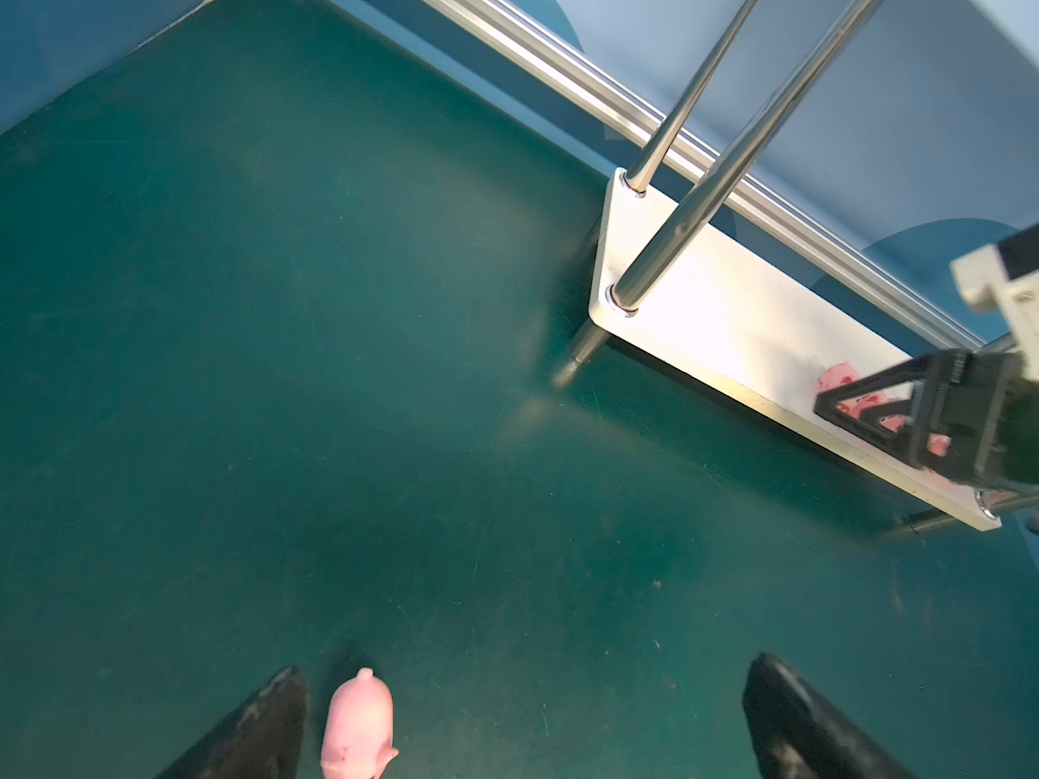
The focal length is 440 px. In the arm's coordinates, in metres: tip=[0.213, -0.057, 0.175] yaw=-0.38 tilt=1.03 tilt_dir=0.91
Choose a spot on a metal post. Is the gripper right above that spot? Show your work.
Metal post: pixel (729, 169)
Where the gripper would land: (389, 682)
Offset right in the picture ≈ 0.125 m
Offset up in the picture ≈ 0.233 m
Picture right, in the arm's axes = (cos(yaw), sin(yaw)) = (cos(-0.38), sin(-0.38)) = (0.929, -0.371)
Picture up, in the arm's axes = (-sin(yaw), cos(yaw)) = (0.371, 0.929)
Move = offset right * picture right + offset up * picture up = 0.125 * (0.929, -0.371) + 0.233 * (0.371, 0.929) = (0.203, 0.170) m
Goal = tip + move = (0.213, -0.057) + (0.203, 0.170) = (0.416, 0.113) m
Distance to move = sqrt(0.203^2 + 0.170^2) = 0.265 m
Lined up (within 0.02 m)? 0.265 >= 0.02, so no
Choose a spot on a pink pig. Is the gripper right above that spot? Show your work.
Pink pig: pixel (357, 750)
Where the gripper would land: (389, 682)
Offset right in the picture ≈ -0.012 m
Offset up in the picture ≈ -0.024 m
Picture right, in the arm's axes = (cos(yaw), sin(yaw)) = (cos(-0.38), sin(-0.38)) = (0.929, -0.371)
Picture up, in the arm's axes = (-sin(yaw), cos(yaw)) = (0.371, 0.929)
Move = offset right * picture right + offset up * picture up = -0.012 * (0.929, -0.371) + (-0.024) * (0.371, 0.929) = (-0.020, -0.018) m
Goal = tip + move = (0.213, -0.057) + (-0.020, -0.018) = (0.193, -0.075) m
Distance to move = sqrt((-0.020)^2 + (-0.018)^2) = 0.027 m
Lined up (within 0.02 m)? 0.027 >= 0.02, so no
